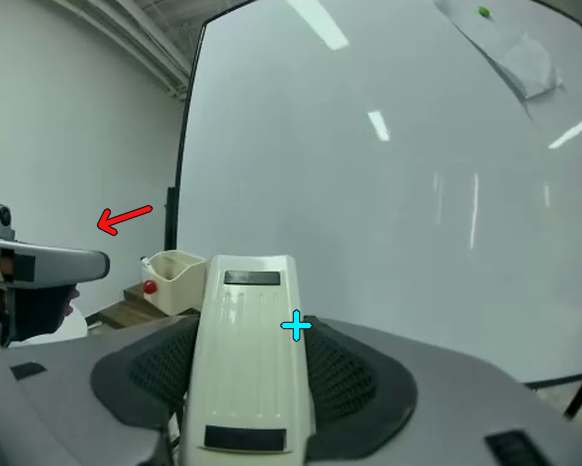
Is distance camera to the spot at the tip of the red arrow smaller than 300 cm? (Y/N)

Y

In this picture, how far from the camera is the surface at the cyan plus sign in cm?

7.2 cm

